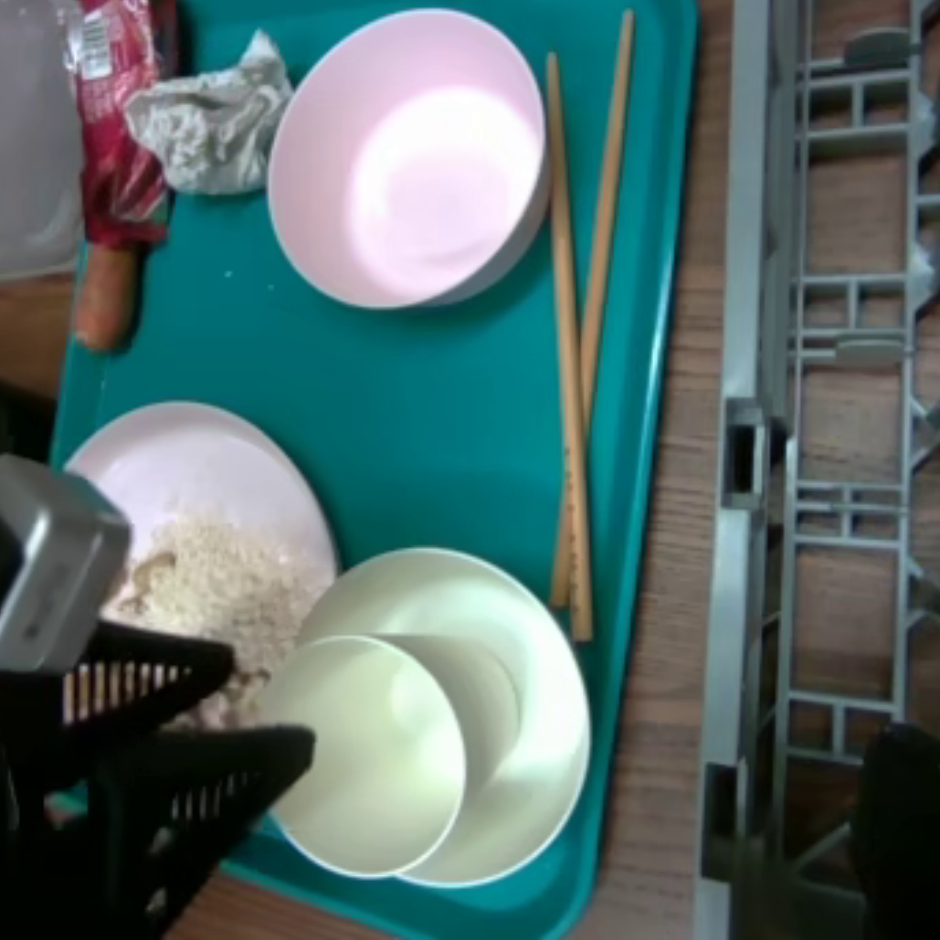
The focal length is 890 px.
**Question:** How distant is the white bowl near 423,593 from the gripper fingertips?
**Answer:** The white bowl near 423,593 is 9.2 in away.

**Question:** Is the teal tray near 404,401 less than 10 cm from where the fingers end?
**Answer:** no

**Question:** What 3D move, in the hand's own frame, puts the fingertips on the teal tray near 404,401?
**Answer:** In the end effector's own frame, reaching the teal tray near 404,401 takes a move of 0.5 in to the left, 2.9 in down and 11.3 in forward.

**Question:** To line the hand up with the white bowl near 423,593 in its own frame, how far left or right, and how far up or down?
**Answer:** Go 0.1 in to the left and 4.5 in down.

